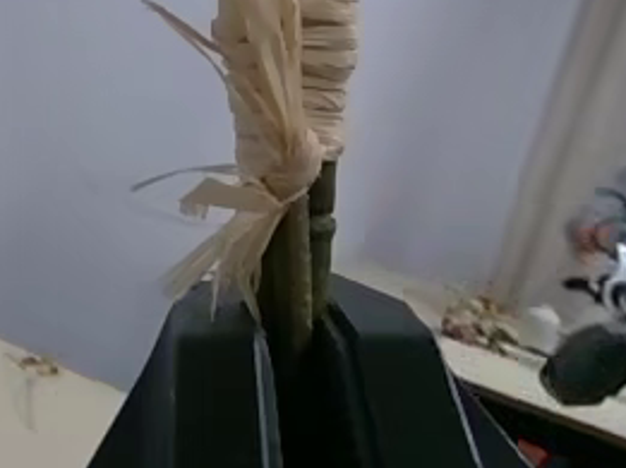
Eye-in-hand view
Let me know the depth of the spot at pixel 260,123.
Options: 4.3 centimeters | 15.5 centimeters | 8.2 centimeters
8.2 centimeters
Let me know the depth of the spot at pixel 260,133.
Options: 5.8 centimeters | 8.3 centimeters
8.3 centimeters
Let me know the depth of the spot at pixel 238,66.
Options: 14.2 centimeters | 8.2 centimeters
8.2 centimeters
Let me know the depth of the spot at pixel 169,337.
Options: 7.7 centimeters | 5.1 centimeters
7.7 centimeters
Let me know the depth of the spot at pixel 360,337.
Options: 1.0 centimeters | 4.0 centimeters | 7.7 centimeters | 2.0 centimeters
7.7 centimeters
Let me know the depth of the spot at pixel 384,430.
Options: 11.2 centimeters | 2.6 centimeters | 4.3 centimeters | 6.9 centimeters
6.9 centimeters
